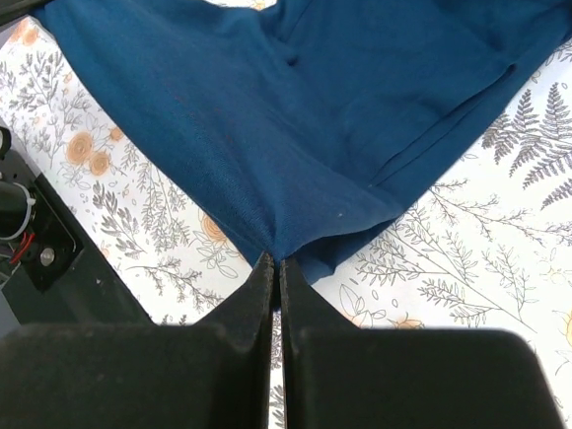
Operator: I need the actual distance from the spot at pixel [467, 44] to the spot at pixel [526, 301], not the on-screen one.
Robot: 19.2 centimeters
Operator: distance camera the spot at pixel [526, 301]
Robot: 26.0 centimeters
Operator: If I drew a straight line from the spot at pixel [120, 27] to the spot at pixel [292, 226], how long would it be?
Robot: 13.4 centimeters
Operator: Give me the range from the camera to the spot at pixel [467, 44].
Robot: 29.4 centimeters
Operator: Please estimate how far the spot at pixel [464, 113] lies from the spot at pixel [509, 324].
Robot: 15.3 centimeters
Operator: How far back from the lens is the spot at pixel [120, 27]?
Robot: 18.9 centimeters
